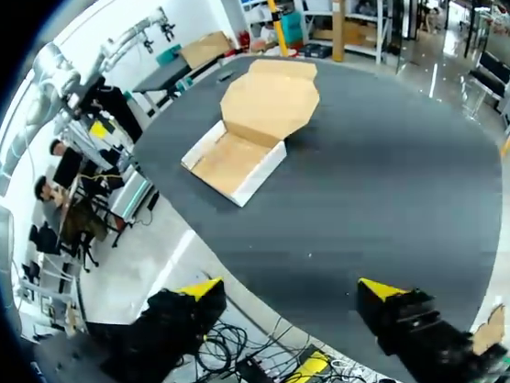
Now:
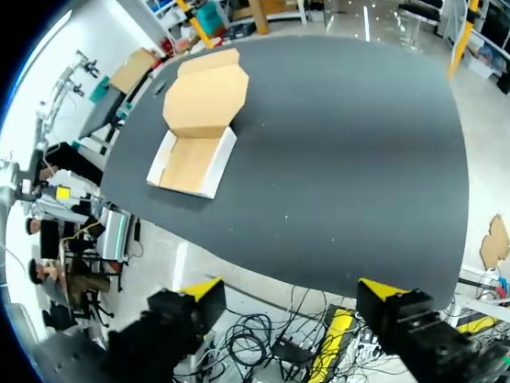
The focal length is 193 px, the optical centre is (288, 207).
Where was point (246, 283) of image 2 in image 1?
[237, 292]
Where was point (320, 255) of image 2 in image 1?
[330, 304]
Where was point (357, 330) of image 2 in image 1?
[327, 377]
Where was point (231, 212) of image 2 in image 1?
[255, 228]
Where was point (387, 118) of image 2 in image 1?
[438, 186]
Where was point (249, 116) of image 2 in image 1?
[306, 137]
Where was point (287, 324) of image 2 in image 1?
[262, 348]
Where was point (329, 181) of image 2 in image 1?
[365, 233]
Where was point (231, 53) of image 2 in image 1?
[308, 68]
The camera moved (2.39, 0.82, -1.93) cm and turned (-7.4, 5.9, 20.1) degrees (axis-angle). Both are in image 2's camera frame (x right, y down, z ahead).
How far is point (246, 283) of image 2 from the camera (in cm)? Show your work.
Match in image 1: (237, 292)
Lens distortion: too large to triangulate
Depth ≈ 104.5 cm
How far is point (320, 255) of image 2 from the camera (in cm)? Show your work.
Match in image 1: (330, 304)
Lens distortion: too large to triangulate
Depth ≈ 30.0 cm
